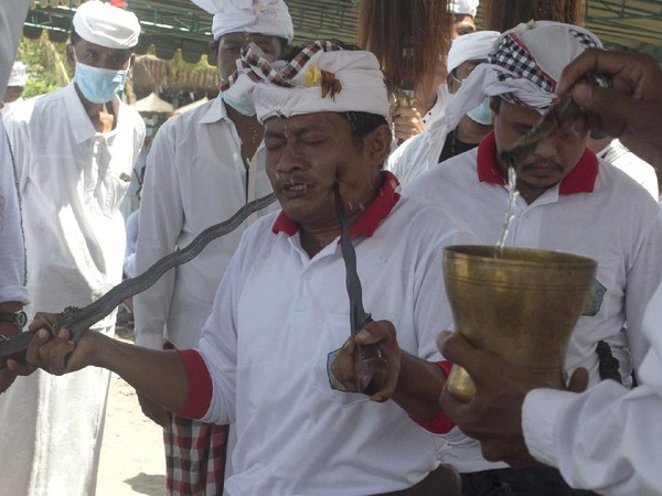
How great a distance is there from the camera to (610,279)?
3.53m

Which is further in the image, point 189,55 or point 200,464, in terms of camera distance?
point 189,55

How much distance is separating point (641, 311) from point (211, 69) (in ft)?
73.2

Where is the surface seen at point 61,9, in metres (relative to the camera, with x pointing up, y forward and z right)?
(2.14, 10.19, -2.41)

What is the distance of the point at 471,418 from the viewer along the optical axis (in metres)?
1.92

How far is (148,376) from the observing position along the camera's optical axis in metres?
2.95

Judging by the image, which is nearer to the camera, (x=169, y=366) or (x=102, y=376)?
(x=169, y=366)

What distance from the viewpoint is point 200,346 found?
3.21 metres

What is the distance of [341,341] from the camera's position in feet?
9.18

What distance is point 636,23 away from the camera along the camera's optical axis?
33.8ft

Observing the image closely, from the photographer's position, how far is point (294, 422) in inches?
111

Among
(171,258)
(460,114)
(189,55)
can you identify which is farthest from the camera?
(189,55)

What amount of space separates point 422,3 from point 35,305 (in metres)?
2.56

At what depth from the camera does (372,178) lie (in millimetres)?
3162

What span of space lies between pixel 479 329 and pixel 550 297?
0.45 ft

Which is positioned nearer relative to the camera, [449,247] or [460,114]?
[449,247]

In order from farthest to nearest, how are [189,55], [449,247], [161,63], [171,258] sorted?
[161,63]
[189,55]
[171,258]
[449,247]

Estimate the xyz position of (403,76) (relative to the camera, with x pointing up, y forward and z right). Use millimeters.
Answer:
(865, 5704, 364)

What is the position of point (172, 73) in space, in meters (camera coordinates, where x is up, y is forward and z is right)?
(3.87, 25.18, -3.50)

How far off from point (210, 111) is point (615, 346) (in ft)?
7.00

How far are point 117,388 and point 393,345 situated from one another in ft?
27.0

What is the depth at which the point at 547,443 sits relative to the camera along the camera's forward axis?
5.80 ft

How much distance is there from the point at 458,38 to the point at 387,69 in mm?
600
